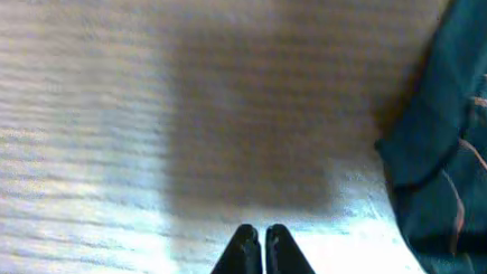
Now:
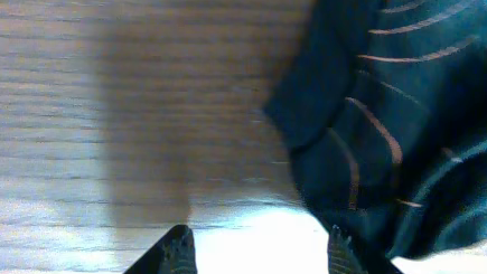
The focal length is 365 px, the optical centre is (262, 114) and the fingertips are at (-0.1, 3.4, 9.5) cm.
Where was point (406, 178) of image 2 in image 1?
out of view
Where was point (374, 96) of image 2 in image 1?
out of view
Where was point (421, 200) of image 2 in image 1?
out of view
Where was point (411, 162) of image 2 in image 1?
out of view
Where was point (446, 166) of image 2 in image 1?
out of view
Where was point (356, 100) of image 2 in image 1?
[468, 143]
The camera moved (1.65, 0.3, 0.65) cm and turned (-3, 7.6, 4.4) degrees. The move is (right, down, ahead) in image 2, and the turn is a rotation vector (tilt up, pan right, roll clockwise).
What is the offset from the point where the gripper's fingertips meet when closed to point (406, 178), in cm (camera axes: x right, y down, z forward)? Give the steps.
In image 1: out of view, so can't triangulate
Estimated depth: about 9.8 cm
Right of the camera = (x - centre x) * depth / focal length = (406 - 262) * 9.8 / 365 = 3.9 cm
Down from the camera = (y - centre y) * depth / focal length = (178 - 114) * 9.8 / 365 = 1.7 cm
Offset = (right, down, depth) - fingertips = (3.9, 1.7, 9.8) - (-0.1, 3.4, 9.5) = (4.0, -1.7, 0.3) cm
Would closing now pinch that exact spot? maybe
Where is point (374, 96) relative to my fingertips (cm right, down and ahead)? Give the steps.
In image 1: out of view, so can't triangulate
Estimated depth: about 9.6 cm
Right of the camera = (x - centre x) * depth / focal length = (374 - 262) * 9.6 / 365 = 2.9 cm
Down from the camera = (y - centre y) * depth / focal length = (96 - 114) * 9.6 / 365 = -0.5 cm
Offset = (right, down, depth) - fingertips = (2.9, -0.5, 9.6) - (-0.1, 3.4, 9.5) = (3.0, -3.9, 0.1) cm
Would closing now pinch that exact spot? no
